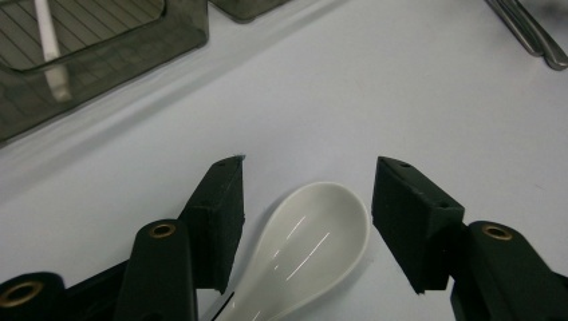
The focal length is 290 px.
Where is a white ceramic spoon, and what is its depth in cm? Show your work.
Position in the image: (312, 244)
Edge pixels: (258, 242), (335, 283)
Size in the image = √((335 - 258)² + (283 - 242)²) = 87 px
True size ≈ 4.1 cm
Depth = focal length · true size / size in the image = 290 · 4.1 / 87 = 13.7 cm
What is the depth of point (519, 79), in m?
0.246
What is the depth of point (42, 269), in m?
0.121
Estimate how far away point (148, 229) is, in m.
0.068
